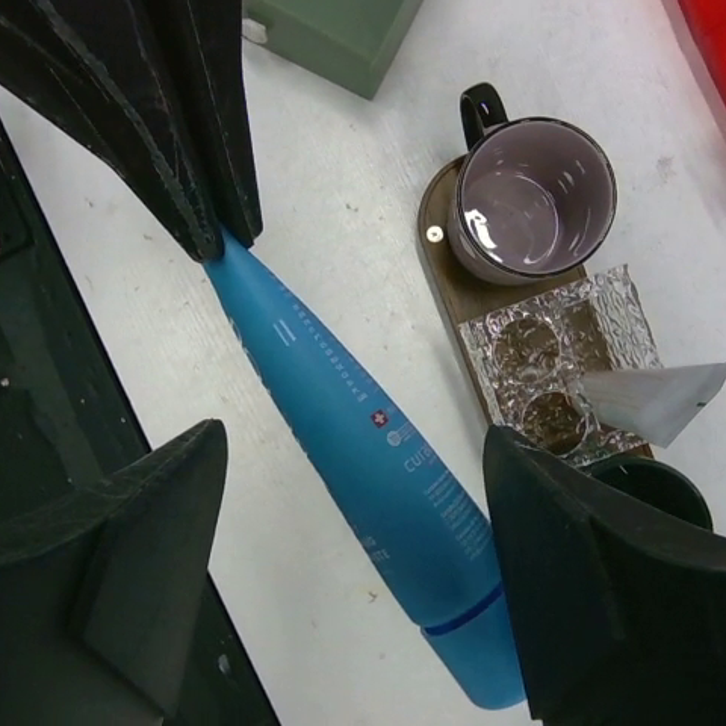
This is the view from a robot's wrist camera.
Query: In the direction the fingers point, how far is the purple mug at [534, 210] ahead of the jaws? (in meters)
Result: I'd say 0.262 m.
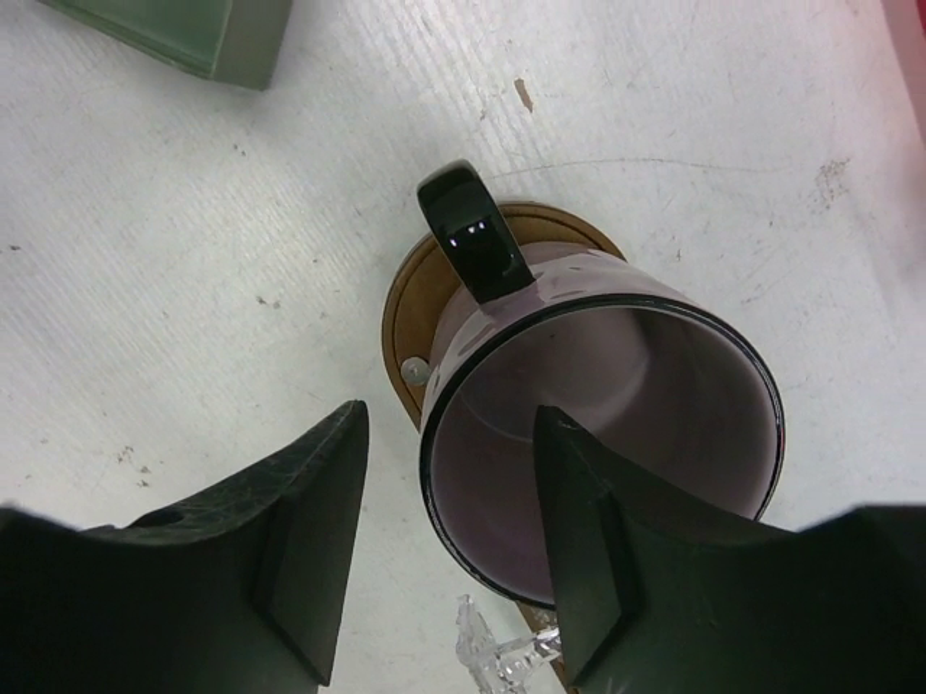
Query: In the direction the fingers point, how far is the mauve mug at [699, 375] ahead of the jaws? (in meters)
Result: I'd say 0.018 m.
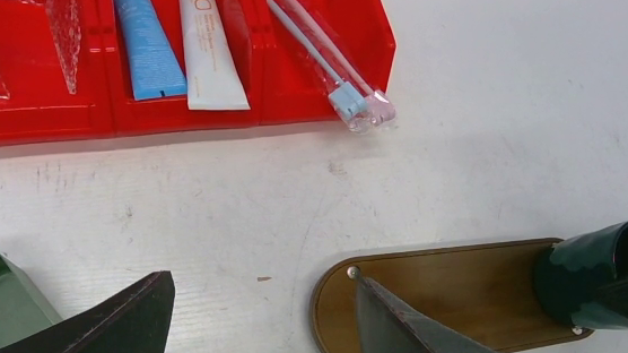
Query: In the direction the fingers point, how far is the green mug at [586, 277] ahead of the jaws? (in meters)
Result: I'd say 0.123 m.
